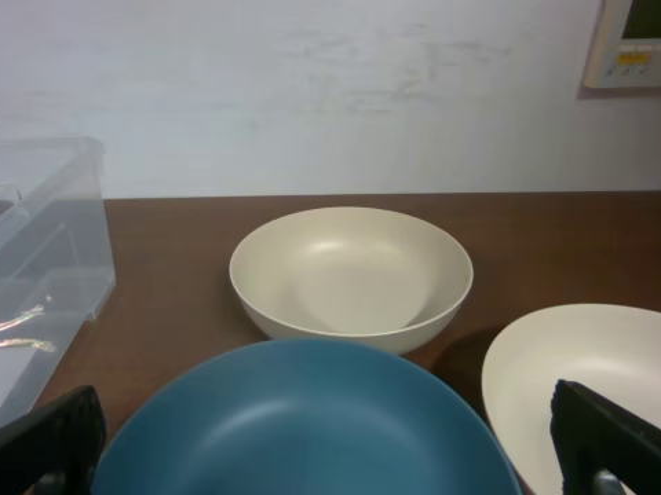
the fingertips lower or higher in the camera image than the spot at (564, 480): Higher.
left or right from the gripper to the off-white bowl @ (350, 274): Right.
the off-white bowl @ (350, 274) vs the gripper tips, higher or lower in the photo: Higher.
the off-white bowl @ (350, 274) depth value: 0.444 m.
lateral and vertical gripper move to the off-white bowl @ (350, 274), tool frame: 0.031 m right / 0.139 m down.
